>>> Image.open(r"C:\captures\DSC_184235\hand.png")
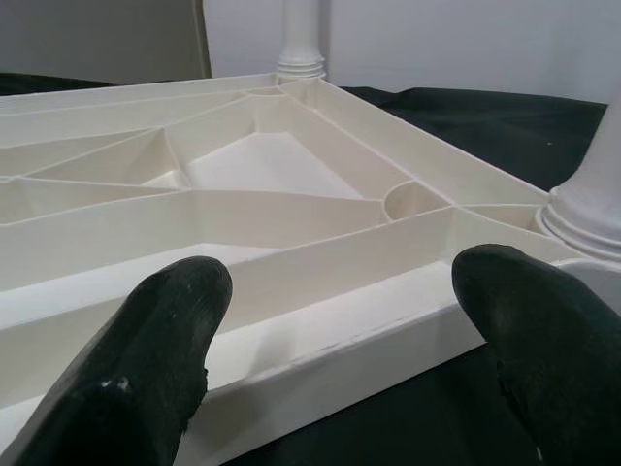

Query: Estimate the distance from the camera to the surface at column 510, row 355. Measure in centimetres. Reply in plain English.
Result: Close to 7.9 centimeters.
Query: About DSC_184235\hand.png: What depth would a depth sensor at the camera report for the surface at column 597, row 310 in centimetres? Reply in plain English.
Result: The surface at column 597, row 310 sits about 6.6 centimeters away.
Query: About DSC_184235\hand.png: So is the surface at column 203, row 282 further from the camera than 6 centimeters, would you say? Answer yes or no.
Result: yes
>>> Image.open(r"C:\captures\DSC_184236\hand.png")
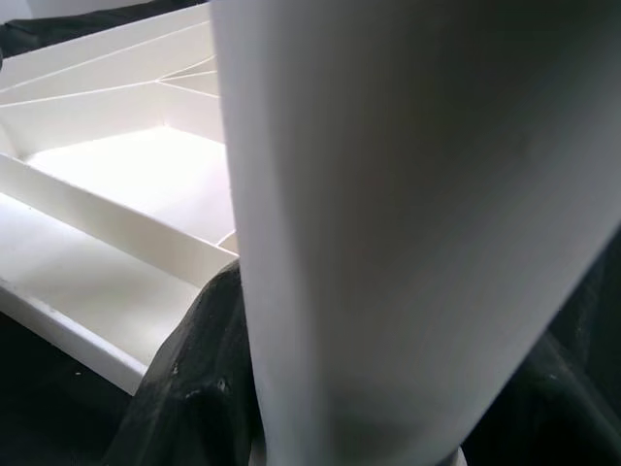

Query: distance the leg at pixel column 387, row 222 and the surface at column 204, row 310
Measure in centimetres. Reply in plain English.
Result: 3.5 centimeters
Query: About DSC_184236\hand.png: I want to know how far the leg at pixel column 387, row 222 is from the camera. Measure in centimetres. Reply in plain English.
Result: 4.6 centimeters, roughly.
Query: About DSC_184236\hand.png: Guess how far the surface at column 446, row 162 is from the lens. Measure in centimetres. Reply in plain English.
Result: Maybe 4.2 centimeters.
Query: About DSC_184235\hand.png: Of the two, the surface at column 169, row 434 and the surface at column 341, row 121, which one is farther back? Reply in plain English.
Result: The surface at column 341, row 121, by depth.
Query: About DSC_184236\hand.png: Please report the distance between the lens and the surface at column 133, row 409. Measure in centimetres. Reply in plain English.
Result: Approximately 5.6 centimeters.
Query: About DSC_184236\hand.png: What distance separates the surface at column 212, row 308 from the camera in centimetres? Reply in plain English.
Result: Maybe 6.5 centimeters.
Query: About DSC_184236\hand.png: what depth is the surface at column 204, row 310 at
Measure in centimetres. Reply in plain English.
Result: 6.5 centimeters.
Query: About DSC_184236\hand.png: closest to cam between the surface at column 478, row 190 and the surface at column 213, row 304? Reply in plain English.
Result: That's the surface at column 478, row 190.
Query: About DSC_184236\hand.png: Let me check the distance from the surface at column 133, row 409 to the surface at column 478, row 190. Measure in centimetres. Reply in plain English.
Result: I get 5.4 centimeters.
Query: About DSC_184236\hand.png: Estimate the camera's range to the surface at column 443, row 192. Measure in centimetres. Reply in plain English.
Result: 4.4 centimeters from the camera.
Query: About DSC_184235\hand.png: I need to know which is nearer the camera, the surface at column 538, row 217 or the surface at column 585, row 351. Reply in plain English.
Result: Should be the surface at column 585, row 351.
